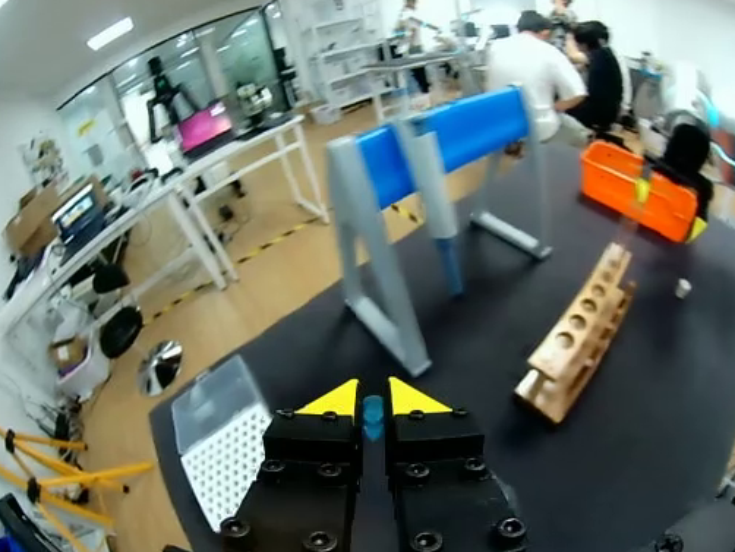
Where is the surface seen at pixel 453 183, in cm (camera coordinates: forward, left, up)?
(212.8, -62.1, 66.6)

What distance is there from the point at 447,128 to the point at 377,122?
364.8cm

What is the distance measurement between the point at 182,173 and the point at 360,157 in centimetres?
157.1

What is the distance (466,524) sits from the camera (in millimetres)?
48

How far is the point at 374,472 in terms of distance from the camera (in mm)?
296

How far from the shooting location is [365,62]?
13.126 ft

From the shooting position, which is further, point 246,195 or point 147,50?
point 147,50

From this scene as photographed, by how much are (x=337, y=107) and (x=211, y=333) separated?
11.509 feet

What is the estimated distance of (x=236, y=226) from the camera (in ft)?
7.711

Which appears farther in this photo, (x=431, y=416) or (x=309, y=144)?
(x=309, y=144)

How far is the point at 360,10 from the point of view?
3.485 meters

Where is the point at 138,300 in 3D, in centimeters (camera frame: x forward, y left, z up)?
(195.3, 179.6, -21.1)

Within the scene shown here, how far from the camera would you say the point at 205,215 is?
2651 mm

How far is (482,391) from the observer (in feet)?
1.105

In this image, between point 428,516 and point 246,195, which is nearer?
point 428,516

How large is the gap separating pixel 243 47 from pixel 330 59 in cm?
190.5

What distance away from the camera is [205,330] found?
5.209 feet

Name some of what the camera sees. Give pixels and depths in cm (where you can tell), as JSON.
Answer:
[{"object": "wooden rack", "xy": [583, 331], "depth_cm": 26.7}, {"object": "perforated white insert", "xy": [226, 441], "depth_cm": 28.1}, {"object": "orange tip box", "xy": [636, 192]}]
